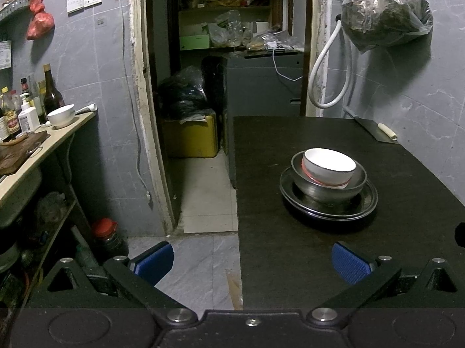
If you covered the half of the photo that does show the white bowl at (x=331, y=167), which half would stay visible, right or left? left
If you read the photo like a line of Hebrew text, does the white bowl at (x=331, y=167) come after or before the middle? before
